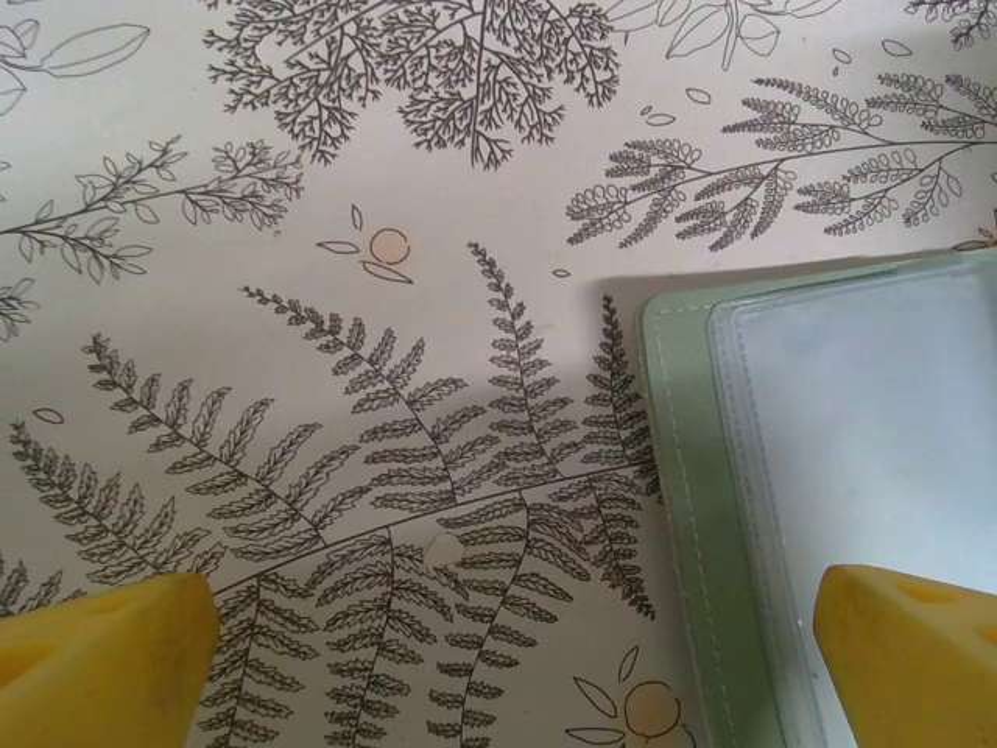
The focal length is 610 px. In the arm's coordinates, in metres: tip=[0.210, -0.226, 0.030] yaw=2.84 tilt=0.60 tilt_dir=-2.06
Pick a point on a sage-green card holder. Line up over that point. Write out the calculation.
Sage-green card holder: at (826, 404)
Where the gripper would land: (502, 575)
Gap right in the picture ≈ 0.064 m
Gap up in the picture ≈ 0.031 m
Picture right, in the arm's axes = (cos(yaw), sin(yaw)) = (cos(2.84), sin(2.84)) = (-0.955, 0.297)
Picture up, in the arm's axes = (-sin(yaw), cos(yaw)) = (-0.297, -0.955)
Move = gap right × picture right + gap up × picture up = 0.064 × (-0.955, 0.297) + 0.031 × (-0.297, -0.955) = (-0.070, -0.011) m
New position = tip + move = (0.210, -0.226) + (-0.070, -0.011) = (0.140, -0.237) m
Distance to move = √((-0.070)² + (-0.011)²) = 0.071 m
Lined up to begin with (within 0.02 m)? 0.071 ≥ 0.02, so no
